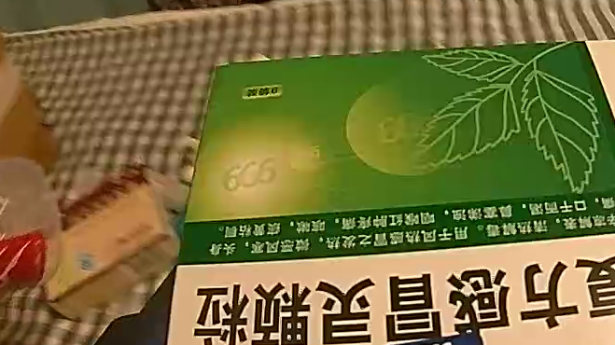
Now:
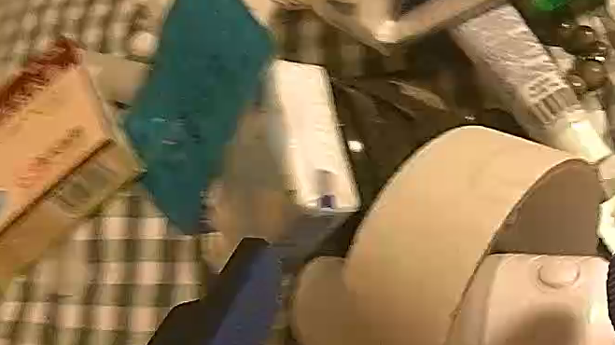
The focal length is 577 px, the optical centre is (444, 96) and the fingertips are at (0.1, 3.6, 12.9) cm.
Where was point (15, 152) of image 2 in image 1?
[102, 231]
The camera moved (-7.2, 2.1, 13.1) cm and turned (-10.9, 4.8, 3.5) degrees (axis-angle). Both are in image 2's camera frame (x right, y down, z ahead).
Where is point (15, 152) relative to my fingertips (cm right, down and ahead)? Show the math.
Match in image 1: (102, 231)
Lens distortion: too large to triangulate
Depth ≈ 18.8 cm
Right of the camera ≈ -17.6 cm
Down from the camera ≈ 2.3 cm
From the fingertips = (right, down, depth) − fingertips = (-17.6, 2.3, 18.8) − (0.1, 3.6, 12.9) = (-17.7, -1.3, 5.9) cm
Is that point where the fingertips would close? no
